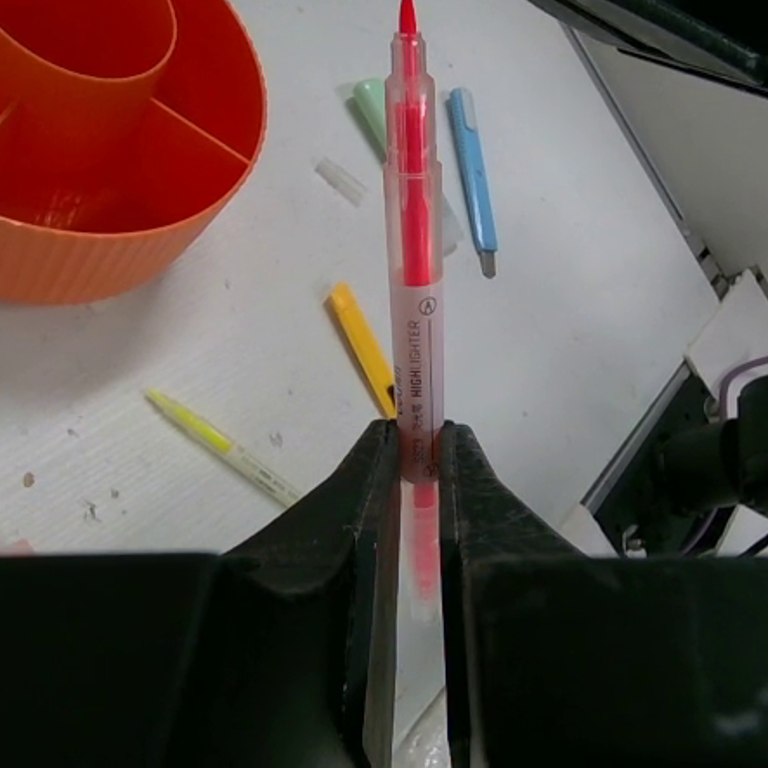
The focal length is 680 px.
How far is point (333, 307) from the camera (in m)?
0.385
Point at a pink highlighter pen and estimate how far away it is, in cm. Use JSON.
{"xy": [415, 252], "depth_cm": 12.2}
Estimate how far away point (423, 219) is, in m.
0.120
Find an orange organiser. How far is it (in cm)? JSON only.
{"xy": [78, 92], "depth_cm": 21.3}
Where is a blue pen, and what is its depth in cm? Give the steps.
Pixel: (465, 122)
Edges: (458, 88), (492, 276)
Size in the image = sqrt((492 - 458)^2 + (276 - 88)^2) = 191 px
True size ≈ 14.1 cm
Depth = focal length * true size / size in the image = 680 * 14.1 / 191 = 50.2 cm
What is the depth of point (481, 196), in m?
0.481
